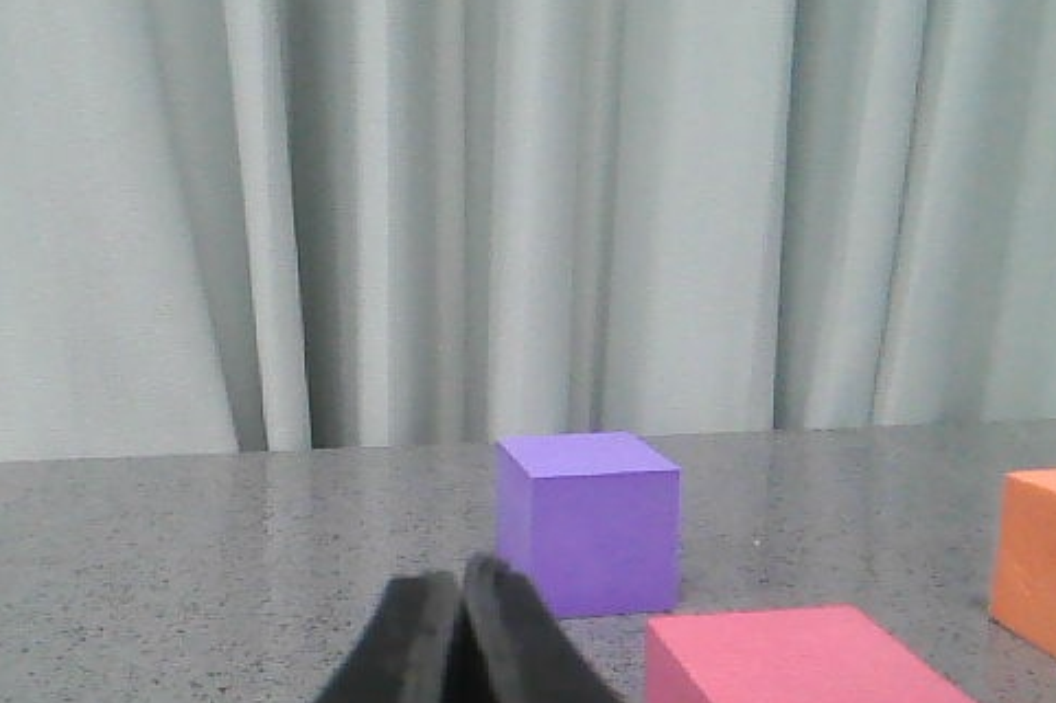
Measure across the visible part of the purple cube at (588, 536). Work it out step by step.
Actual size ≈ 7.7 cm
Edge pixels: (588, 434), (588, 614)
Apparent size = 614 - 434 = 180 px
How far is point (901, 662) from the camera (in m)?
0.264
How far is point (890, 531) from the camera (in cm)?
52.5
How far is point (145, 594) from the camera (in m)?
0.452
